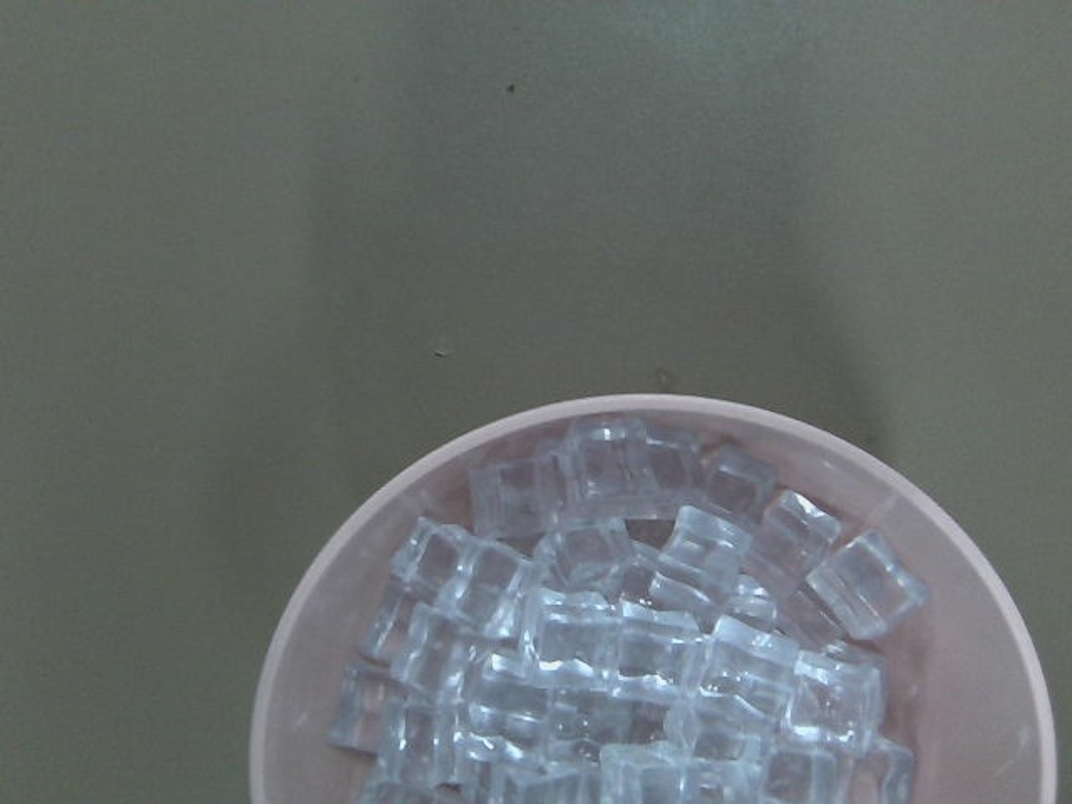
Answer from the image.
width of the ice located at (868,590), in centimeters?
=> around 2.4 centimeters
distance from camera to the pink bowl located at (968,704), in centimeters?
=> around 21.0 centimeters
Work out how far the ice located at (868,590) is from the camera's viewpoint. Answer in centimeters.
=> around 22.4 centimeters
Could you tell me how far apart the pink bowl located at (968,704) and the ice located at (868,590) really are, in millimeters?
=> around 38 millimeters
